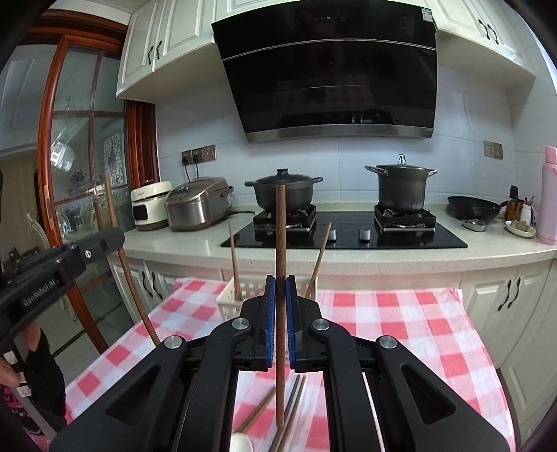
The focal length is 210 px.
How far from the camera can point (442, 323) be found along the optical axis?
1.121 feet

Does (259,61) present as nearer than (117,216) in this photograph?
Yes

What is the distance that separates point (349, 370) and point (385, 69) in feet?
3.154

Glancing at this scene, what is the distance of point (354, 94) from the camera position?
72.4 centimetres

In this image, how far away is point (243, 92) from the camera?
0.800 metres

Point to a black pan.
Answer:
[474,207]

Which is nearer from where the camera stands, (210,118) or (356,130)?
(356,130)

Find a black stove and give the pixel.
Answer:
[344, 233]

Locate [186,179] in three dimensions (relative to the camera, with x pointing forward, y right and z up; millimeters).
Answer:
(1259, -602, 325)

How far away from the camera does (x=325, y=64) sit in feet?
2.131

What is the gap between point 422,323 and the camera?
1.198 feet

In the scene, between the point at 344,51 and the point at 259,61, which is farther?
the point at 259,61

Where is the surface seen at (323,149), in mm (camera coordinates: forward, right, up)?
(1005, 217, 402)

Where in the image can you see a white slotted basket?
(231, 298)

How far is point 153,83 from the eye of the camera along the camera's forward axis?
0.849 metres

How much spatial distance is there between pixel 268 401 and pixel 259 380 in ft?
0.159

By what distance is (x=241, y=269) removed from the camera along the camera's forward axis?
595 millimetres

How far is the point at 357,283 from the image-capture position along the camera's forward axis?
20.93 inches

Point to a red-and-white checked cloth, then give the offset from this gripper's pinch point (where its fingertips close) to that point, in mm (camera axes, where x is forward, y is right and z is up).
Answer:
(400, 327), offset (246, 257, -173)

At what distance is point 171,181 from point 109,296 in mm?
920

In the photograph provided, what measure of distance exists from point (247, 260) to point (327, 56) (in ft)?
2.668
